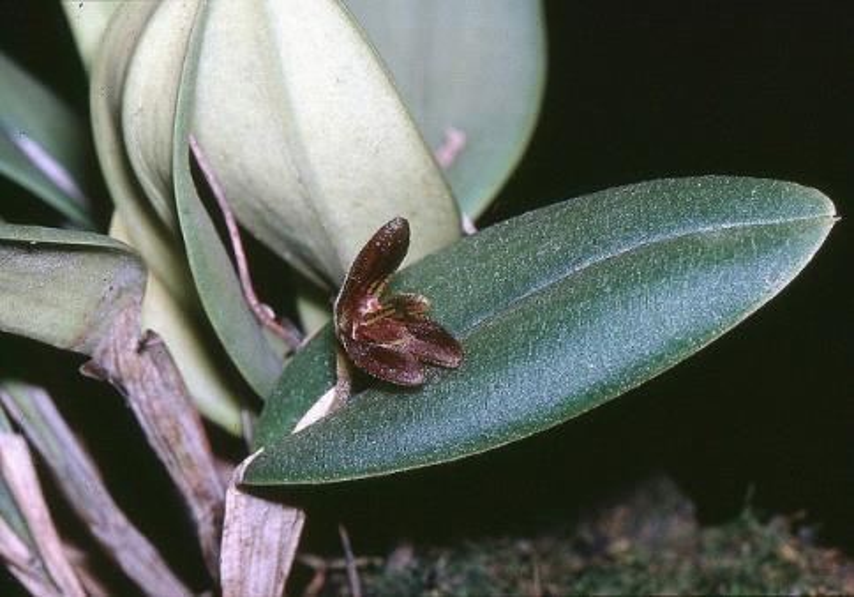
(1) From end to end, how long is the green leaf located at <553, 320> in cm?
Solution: 7.5 centimeters.
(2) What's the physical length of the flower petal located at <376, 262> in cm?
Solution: 1.4 centimeters.
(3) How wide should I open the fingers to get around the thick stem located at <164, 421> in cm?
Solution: 0.8 centimeters.
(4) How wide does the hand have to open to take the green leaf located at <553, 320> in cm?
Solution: 2.4 centimeters.
